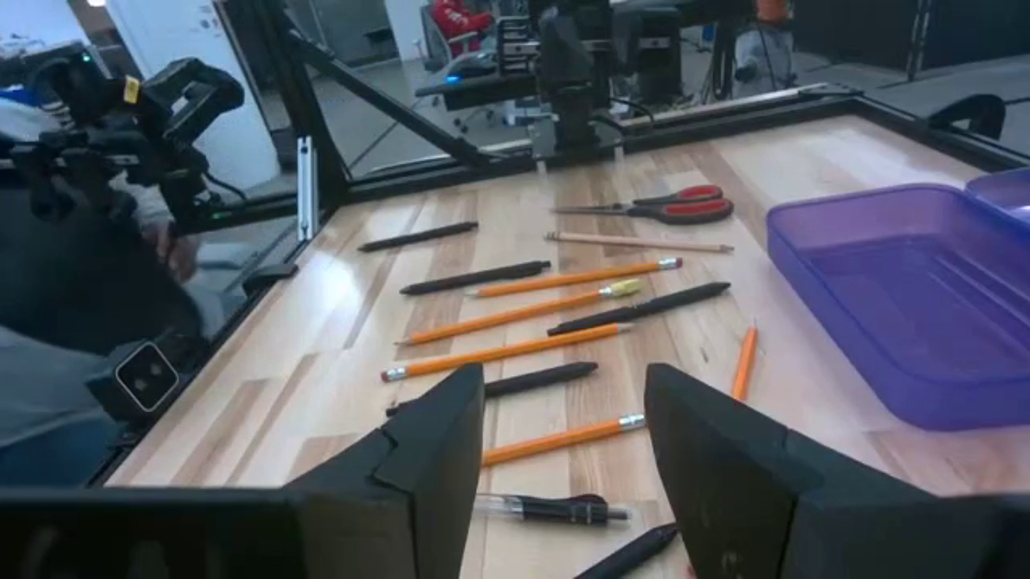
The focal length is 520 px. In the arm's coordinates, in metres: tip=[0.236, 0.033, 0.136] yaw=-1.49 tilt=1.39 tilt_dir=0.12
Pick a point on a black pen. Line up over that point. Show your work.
Black pen: at (652, 541)
Spot straight below the gripper: below the image
Gap right in the image: about 0.026 m
Gap up in the image: about 0.060 m
Image right, in the arm's axes = (cos(yaw), sin(yaw)) = (cos(-1.49), sin(-1.49)) = (0.081, -0.997)
Image up, in the arm's axes = (-sin(yaw), cos(yaw)) = (0.997, 0.081)
Move = gap right * image right + gap up * image up = 0.026 * (0.081, -0.997) + 0.060 * (0.997, 0.081) = (0.062, -0.021) m
New position = tip + move = (0.236, 0.033) + (0.062, -0.021) = (0.298, 0.012) m
Distance to move = sqrt(0.062^2 + (-0.021)^2) = 0.065 m
Already lined up (within 0.02 m)? 0.065 >= 0.02, so no
